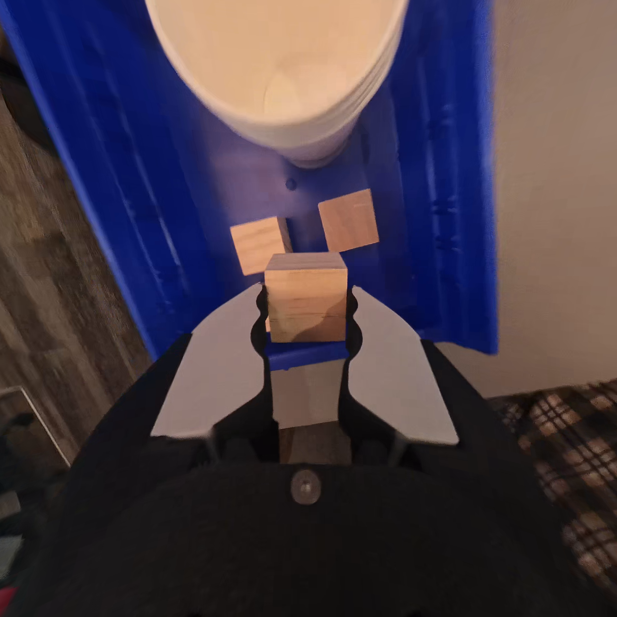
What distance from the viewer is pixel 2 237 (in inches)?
43.17

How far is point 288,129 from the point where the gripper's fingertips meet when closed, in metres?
0.07

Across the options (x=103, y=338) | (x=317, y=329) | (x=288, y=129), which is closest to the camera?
(x=288, y=129)

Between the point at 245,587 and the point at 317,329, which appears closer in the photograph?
the point at 245,587

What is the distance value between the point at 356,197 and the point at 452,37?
0.288ft

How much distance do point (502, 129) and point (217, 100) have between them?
0.22m

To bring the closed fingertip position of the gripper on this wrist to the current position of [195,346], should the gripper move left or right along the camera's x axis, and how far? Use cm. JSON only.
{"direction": "left", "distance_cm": 3.7}

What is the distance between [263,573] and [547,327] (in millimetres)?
311

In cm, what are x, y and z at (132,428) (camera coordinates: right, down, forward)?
(-4.2, 2.9, 6.2)

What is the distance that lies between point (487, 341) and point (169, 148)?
27.7 centimetres

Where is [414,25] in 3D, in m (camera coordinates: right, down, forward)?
(0.062, -0.164, 0.150)

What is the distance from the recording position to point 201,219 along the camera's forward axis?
0.24 metres

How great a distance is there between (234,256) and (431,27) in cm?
20.2

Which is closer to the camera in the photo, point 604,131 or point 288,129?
point 288,129

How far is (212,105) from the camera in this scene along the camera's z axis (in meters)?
0.10

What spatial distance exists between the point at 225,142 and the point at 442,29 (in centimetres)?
16.4

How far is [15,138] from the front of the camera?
38.18 inches

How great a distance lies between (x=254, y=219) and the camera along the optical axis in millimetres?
237

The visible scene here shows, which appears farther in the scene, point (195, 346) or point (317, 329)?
point (317, 329)

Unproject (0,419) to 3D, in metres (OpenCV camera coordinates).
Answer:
(-1.648, 0.596, 1.385)

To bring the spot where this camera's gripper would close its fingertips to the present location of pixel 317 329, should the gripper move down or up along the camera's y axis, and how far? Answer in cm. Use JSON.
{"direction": "down", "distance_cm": 2.1}

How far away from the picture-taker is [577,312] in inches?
9.37

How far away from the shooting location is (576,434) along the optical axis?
343 mm

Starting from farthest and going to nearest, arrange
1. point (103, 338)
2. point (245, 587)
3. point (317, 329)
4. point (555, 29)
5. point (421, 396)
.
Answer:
1. point (103, 338)
2. point (555, 29)
3. point (317, 329)
4. point (421, 396)
5. point (245, 587)

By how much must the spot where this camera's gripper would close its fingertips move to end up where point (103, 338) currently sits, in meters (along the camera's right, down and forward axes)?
(-0.948, 0.150, 1.055)

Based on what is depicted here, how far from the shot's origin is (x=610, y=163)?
0.20 metres

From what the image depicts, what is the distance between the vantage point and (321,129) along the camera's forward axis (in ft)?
0.36
